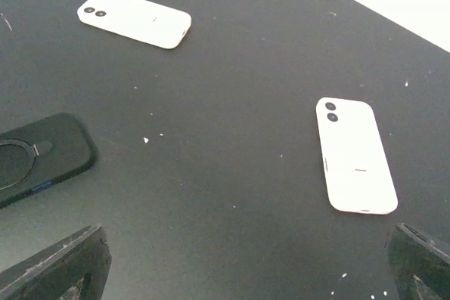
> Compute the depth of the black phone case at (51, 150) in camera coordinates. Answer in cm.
The distance between the lens and the black phone case is 30.6 centimeters.
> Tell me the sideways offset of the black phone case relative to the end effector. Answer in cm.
In the left-right direction, the black phone case is displaced from the claw by 20.2 centimeters to the left.
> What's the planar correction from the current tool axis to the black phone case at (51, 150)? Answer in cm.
To center the black phone case at (51, 150) on the tool axis, the gripper moves 20.2 centimeters to the left and 7.3 centimeters down.
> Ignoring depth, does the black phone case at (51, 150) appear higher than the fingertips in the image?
Yes.
